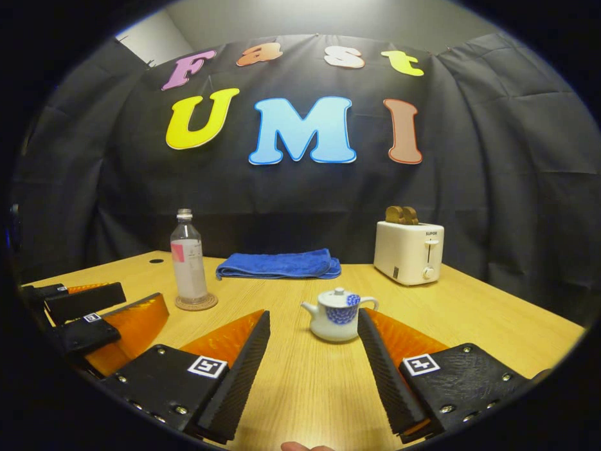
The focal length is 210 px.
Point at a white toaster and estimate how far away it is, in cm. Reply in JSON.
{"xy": [409, 251], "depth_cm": 44.3}
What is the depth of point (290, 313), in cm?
34.2
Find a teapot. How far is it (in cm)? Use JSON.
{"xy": [337, 316], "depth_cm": 24.4}
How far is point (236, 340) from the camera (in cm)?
9.2
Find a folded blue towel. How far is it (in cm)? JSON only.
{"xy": [279, 264], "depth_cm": 56.0}
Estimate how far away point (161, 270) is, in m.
0.499
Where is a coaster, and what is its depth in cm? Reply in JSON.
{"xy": [196, 302], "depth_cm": 32.5}
